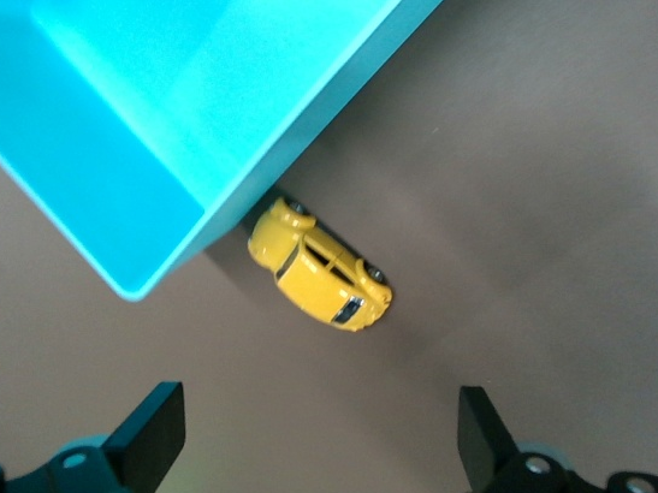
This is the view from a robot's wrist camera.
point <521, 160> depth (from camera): 26.3 centimeters.
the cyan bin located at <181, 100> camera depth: 32.9 centimeters.
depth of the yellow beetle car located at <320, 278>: 30.0 centimeters.
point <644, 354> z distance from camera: 27.2 centimeters.
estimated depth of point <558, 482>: 9.8 centimeters.
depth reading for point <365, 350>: 34.2 centimeters.
